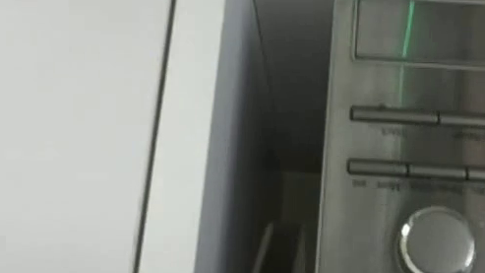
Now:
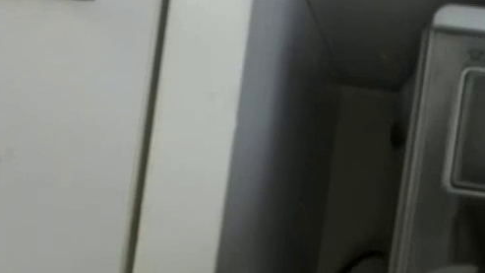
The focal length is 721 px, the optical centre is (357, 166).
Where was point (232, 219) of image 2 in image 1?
[221, 87]
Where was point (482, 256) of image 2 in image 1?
on the gripper
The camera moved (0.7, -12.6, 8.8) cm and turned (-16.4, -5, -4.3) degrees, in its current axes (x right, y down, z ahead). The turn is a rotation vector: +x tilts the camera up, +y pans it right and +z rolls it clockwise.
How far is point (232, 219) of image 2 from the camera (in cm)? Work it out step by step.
Same point in image 1: (221, 87)
Lens distortion: small
With the camera's turn undone = (221, 87) rotated by (16.4, 5, 4.3) degrees = (292, -141)
Parallax in y = -141 - 219 = -360 px
Pixels from centre = -141 - 166 = -307 px
Depth = (focal length * move down - pixels from centre * move ahead) / parallax = (721 * (-12.6) - (-307) * 8.8) / (-360) = (-9084.6 - (-2701.6)) / (-360) = -6383 / (-360) = 17.7 cm
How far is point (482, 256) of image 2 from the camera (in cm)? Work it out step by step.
Same point in image 1: it moves with the camera, so can't triangulate
Depth ≈ 14.0 cm
